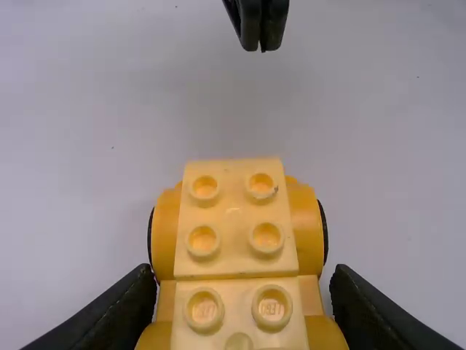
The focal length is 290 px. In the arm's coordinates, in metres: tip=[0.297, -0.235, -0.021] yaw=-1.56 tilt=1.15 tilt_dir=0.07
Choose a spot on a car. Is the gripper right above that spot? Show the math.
Car: at (237, 219)
Where the gripper would land: (240, 281)
Offset right in the image ~ 0.001 m
Offset up in the image ~ 0.010 m
Image right, in the arm's axes = (cos(yaw), sin(yaw)) = (cos(-1.56), sin(-1.56)) = (0.011, -1.000)
Image up, in the arm's axes = (-sin(yaw), cos(yaw)) = (1.000, 0.011)
Move = offset right * image right + offset up * image up = 0.001 * (0.011, -1.000) + 0.010 * (1.000, 0.011) = (0.010, -0.001) m
Target = tip + move = (0.297, -0.235) + (0.010, -0.001) = (0.307, -0.236) m
Distance to move = sqrt(0.010**2 + (-0.001)**2) = 0.010 m
Lined up (within 0.02 m)? 0.010 < 0.02, so yes
